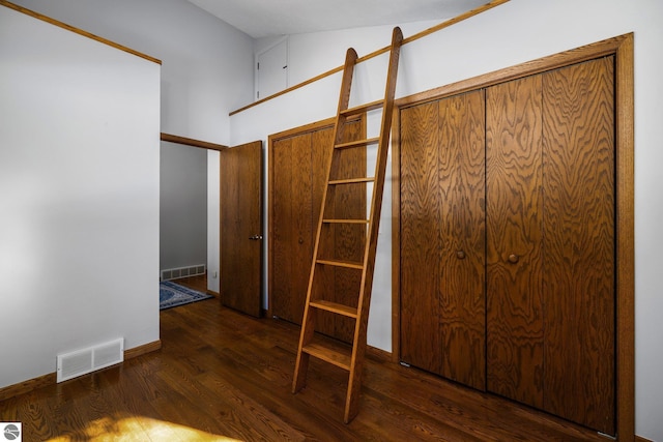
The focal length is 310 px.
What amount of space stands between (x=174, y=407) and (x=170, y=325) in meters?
1.49

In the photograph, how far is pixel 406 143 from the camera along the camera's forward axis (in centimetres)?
226

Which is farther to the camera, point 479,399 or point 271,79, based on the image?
point 271,79

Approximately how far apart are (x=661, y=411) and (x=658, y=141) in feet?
4.08

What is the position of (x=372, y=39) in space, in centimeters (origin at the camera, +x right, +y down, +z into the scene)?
(41, -182, 308)

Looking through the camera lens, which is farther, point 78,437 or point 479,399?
point 479,399

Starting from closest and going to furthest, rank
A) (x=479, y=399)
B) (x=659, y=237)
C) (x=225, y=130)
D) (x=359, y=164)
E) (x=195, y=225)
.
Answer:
(x=659, y=237) → (x=479, y=399) → (x=359, y=164) → (x=225, y=130) → (x=195, y=225)

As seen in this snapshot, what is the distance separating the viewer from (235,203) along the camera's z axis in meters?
3.67

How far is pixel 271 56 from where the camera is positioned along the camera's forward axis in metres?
3.89

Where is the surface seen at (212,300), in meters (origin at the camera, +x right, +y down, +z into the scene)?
(-1.56, 1.05, 4.03)

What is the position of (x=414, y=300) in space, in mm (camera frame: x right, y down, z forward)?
(604, 578, 2223)

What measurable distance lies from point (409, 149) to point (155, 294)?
2.40m

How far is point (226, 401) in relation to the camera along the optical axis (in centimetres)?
189

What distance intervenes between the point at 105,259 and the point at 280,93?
2169mm

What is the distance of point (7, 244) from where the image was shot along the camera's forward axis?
6.31 feet

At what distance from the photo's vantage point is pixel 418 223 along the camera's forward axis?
2.20 meters

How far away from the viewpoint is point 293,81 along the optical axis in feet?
12.1

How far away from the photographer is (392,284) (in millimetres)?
2326

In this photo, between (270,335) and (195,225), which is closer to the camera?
(270,335)

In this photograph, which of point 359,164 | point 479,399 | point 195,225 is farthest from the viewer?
point 195,225

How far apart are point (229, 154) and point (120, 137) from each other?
4.61 ft

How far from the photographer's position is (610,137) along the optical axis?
5.00ft

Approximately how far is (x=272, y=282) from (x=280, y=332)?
56 centimetres
